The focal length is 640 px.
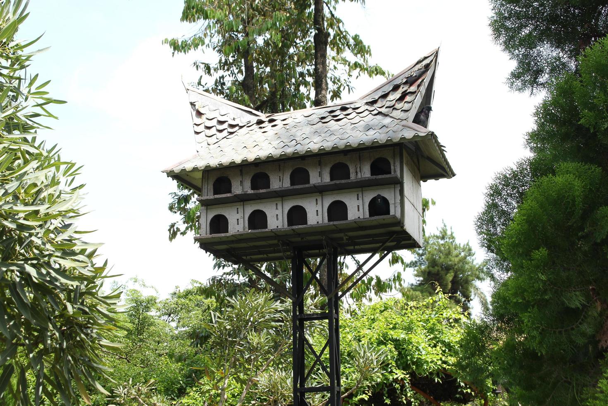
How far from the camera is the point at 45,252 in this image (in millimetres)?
6348

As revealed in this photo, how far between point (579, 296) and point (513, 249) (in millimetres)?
603

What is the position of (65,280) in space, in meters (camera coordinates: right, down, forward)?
(-2.29, 0.74, 6.15)

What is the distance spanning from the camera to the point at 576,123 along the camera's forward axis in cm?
568

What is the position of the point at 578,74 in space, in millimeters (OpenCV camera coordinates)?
(2859, -1332, 6656)

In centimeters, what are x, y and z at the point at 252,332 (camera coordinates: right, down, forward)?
(-75, 188, 931)

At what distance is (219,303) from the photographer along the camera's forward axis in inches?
566

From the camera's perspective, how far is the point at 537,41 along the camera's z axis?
7.32 meters

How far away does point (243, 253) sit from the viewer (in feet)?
27.8

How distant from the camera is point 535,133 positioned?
621 centimetres

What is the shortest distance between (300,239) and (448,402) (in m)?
6.57

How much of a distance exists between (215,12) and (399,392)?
8575 millimetres

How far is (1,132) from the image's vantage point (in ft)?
21.4

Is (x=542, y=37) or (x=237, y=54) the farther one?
(x=237, y=54)

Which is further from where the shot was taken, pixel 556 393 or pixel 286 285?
pixel 286 285

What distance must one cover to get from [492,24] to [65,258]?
218 inches

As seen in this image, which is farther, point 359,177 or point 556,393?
point 359,177

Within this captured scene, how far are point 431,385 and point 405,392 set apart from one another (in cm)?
64

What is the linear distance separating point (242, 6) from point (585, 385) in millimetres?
11626

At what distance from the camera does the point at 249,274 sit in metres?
13.5

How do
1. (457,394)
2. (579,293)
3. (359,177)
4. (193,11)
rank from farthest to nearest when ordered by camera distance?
(193,11)
(457,394)
(359,177)
(579,293)

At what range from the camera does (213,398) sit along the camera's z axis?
1223 cm

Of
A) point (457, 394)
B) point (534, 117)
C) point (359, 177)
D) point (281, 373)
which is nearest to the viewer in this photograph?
point (534, 117)
